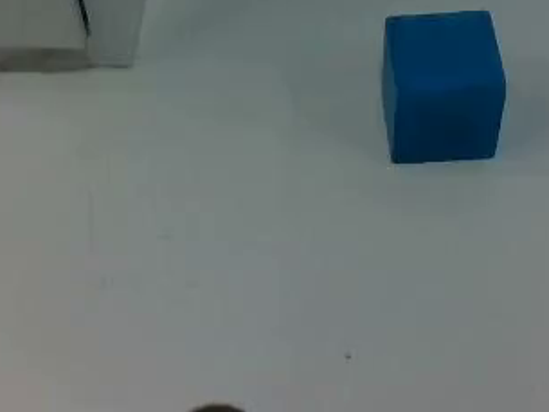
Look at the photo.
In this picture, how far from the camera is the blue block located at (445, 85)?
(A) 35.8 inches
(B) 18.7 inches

B

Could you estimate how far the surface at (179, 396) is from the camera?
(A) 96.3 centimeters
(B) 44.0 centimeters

B

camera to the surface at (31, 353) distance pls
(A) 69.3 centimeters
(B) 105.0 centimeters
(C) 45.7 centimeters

C

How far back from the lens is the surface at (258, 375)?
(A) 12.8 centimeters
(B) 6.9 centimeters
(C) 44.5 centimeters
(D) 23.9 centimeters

C

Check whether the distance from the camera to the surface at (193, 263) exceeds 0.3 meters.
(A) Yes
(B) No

A

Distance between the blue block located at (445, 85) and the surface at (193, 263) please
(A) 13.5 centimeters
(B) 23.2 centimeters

A

